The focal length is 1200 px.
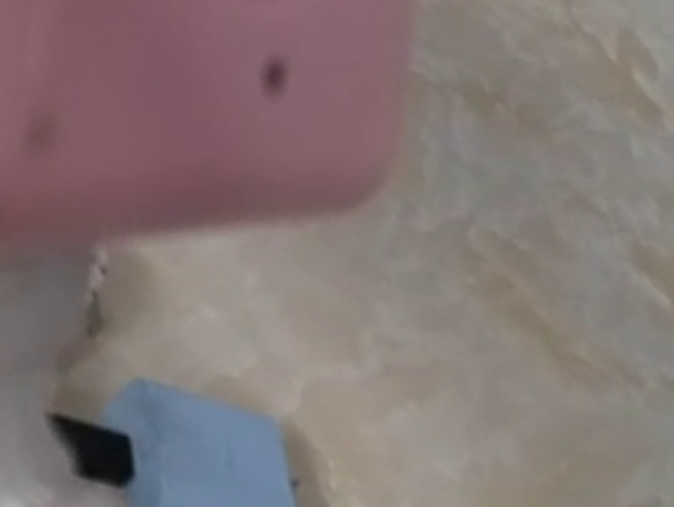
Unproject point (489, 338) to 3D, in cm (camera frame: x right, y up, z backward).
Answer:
(4.7, -2.6, -37.6)

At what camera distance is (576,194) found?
41.6 centimetres

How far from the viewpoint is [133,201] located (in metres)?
0.060

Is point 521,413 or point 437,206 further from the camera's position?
point 437,206

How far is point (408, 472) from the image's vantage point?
1.134 ft

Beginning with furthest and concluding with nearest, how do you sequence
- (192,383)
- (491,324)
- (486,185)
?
(486,185)
(491,324)
(192,383)

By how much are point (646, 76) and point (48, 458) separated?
41.4cm

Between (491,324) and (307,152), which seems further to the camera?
(491,324)

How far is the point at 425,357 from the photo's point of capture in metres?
0.368

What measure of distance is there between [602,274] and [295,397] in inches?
4.51

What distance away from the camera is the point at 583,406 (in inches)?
14.48

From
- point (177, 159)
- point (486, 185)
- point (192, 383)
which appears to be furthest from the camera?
point (486, 185)

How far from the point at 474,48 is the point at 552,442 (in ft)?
0.529

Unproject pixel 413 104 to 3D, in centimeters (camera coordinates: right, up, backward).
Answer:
(2.8, 5.3, -42.8)

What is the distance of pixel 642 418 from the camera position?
369 millimetres

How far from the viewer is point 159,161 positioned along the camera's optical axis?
0.060 meters

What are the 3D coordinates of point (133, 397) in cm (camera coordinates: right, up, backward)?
(-5.1, -3.7, -30.2)

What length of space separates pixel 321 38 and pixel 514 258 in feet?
1.078

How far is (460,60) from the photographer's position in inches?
17.50

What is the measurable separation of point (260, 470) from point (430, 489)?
6.1cm

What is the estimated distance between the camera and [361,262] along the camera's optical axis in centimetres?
38.4

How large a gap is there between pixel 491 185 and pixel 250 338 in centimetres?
10.5

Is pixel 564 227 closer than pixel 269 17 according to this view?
No
